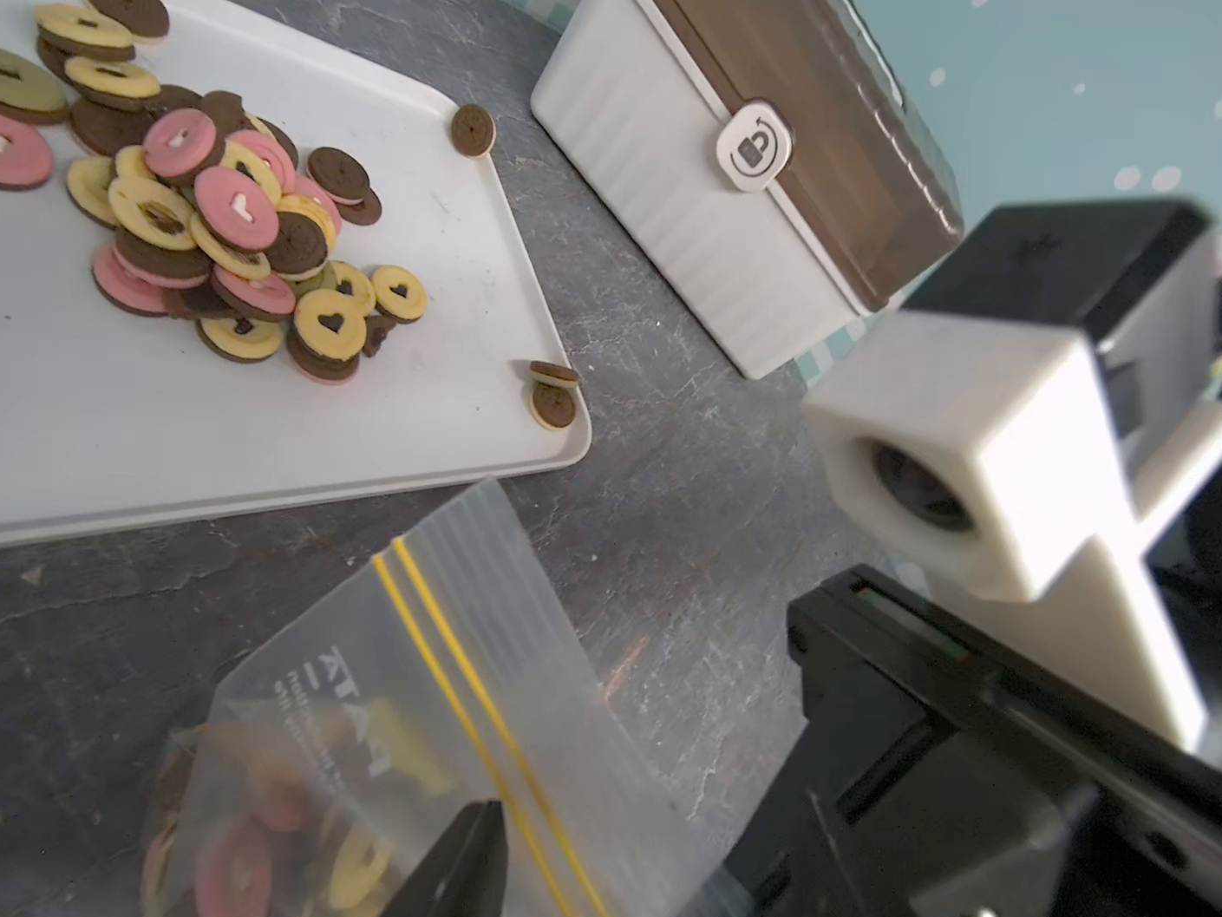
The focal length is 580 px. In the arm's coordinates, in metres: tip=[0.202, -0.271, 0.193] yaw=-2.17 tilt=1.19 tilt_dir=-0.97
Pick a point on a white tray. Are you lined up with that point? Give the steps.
White tray: pixel (13, 414)
Spot straight below the gripper: (305, 876)
Gap right in the picture ≈ -0.132 m
Gap up in the picture ≈ 0.126 m
Picture right, in the arm's axes = (cos(yaw), sin(yaw)) = (cos(-2.17), sin(-2.17)) = (-0.564, -0.826)
Picture up, in the arm's axes = (-sin(yaw), cos(yaw)) = (0.826, -0.564)
Move = gap right * picture right + gap up * picture up = -0.132 * (-0.564, -0.826) + 0.126 * (0.826, -0.564) = (0.179, 0.038) m
New position = tip + move = (0.202, -0.271) + (0.179, 0.038) = (0.381, -0.233) m
Length of the move = sqrt(0.179^2 + 0.038^2) = 0.183 m
Lined up (within 0.02 m)? 0.183 >= 0.02, so no
